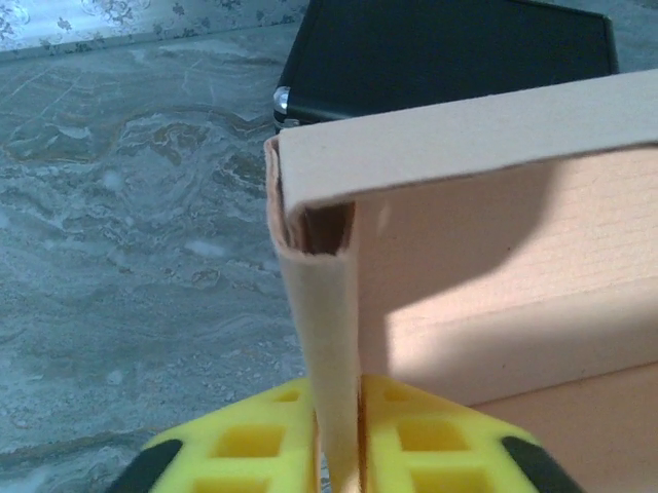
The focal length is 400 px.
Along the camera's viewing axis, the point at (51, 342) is 29.0 cm out.
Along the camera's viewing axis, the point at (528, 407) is 13.7 cm out.
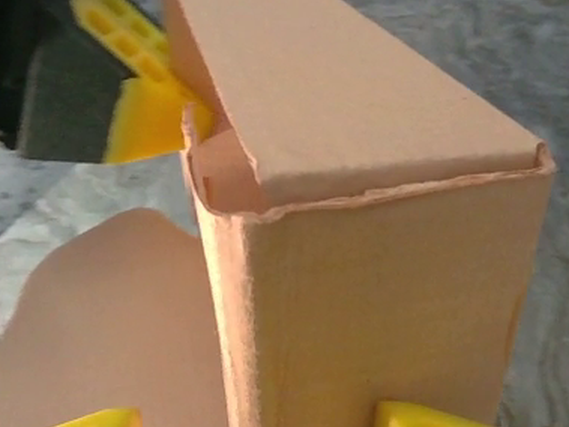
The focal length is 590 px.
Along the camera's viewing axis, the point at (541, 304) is 35.1 cm out.
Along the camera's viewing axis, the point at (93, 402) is 21.4 cm out.
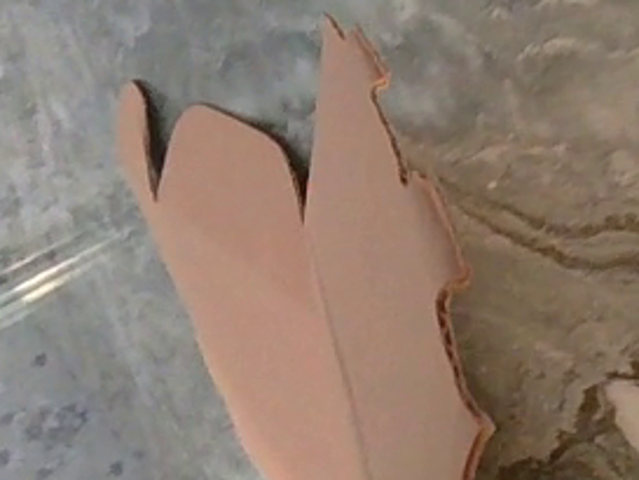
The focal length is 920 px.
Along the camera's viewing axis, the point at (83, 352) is 64.2 cm out.
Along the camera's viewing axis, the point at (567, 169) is 15.4 cm out.
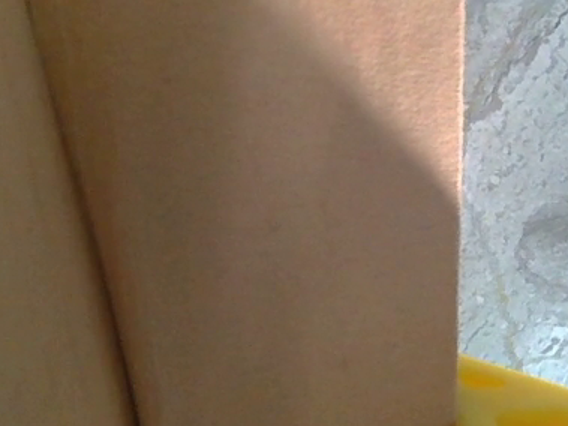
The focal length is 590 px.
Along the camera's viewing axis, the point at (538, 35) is 15.5 cm out.
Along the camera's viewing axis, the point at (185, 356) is 5.7 cm out.
